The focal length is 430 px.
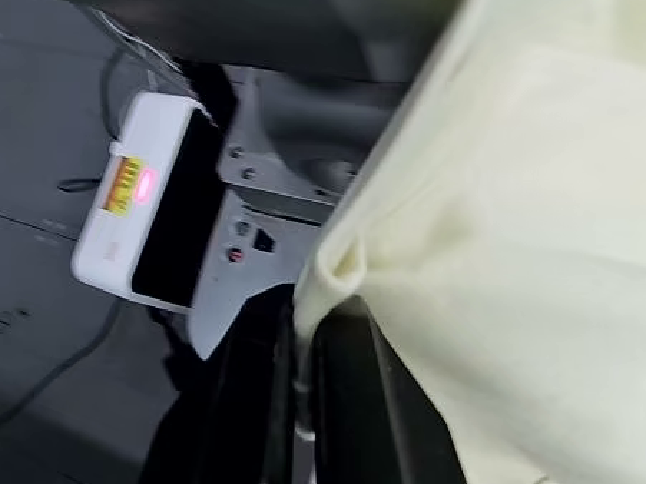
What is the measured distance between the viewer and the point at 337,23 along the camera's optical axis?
0.133 m

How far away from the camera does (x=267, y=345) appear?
2.75 inches

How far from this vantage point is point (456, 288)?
3.58 inches

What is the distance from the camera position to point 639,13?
0.145m

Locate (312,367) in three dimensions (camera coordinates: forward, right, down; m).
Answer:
(0.073, -0.002, 0.021)

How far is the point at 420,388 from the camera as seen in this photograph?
0.217 feet

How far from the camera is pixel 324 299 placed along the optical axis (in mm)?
76

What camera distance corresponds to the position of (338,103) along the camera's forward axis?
20.8 centimetres

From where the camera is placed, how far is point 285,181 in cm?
29.7

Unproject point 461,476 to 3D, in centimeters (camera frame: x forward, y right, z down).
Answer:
(5.7, 1.9, 3.1)

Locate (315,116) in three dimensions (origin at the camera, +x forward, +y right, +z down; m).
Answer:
(0.216, -0.004, -0.061)

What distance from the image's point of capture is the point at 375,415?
60 mm
